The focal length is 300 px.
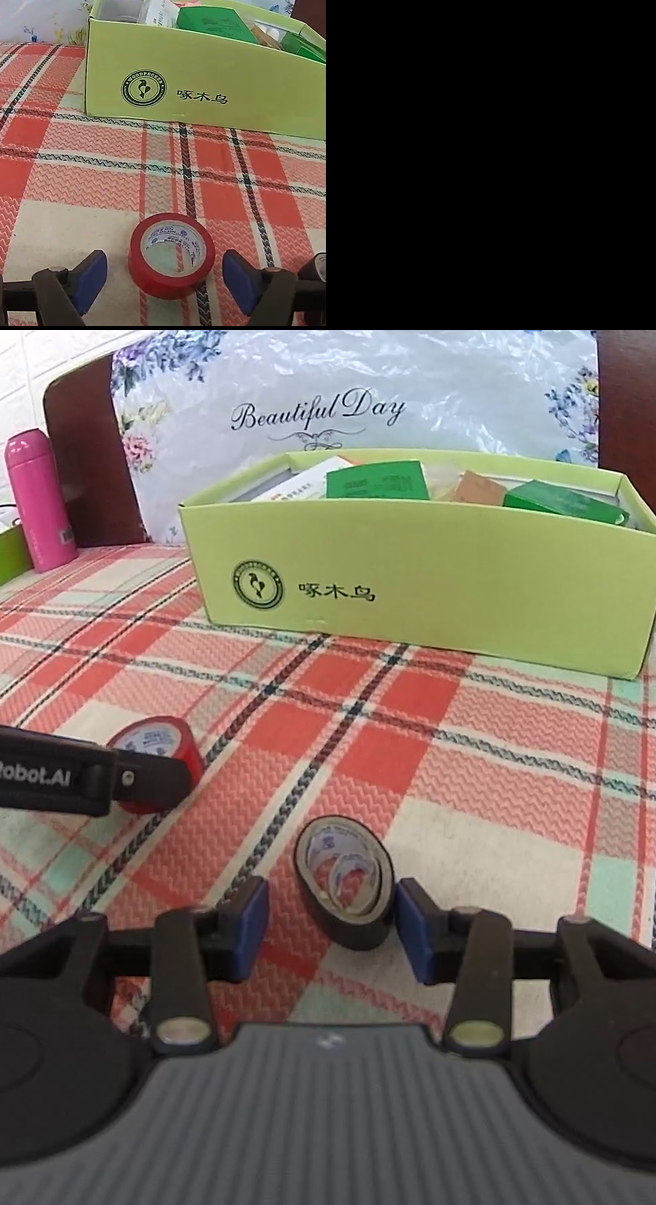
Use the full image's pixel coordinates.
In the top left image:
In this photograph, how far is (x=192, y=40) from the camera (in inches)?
8.61

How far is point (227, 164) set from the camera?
0.245 meters

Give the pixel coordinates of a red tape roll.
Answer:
(172, 257)

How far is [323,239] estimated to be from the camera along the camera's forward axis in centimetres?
20.7

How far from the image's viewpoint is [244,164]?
9.79 inches

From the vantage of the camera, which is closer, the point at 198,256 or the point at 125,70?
the point at 198,256

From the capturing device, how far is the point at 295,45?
0.867ft

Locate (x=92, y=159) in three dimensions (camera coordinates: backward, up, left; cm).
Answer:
(-21.8, 0.3, 5.2)

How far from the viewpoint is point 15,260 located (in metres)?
0.150

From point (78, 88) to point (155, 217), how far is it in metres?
0.175

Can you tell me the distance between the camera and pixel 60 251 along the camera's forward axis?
16.1 centimetres

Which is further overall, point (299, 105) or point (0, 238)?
point (299, 105)

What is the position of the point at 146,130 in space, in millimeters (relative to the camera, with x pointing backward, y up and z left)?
(-255, 28, 14)

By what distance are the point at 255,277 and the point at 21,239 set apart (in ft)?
0.431

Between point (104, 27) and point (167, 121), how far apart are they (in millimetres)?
101

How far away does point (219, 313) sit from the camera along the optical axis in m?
0.150

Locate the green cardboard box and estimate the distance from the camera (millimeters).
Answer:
(210, 98), 255 millimeters

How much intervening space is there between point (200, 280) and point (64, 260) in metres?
0.076

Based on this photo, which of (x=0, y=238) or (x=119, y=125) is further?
(x=119, y=125)
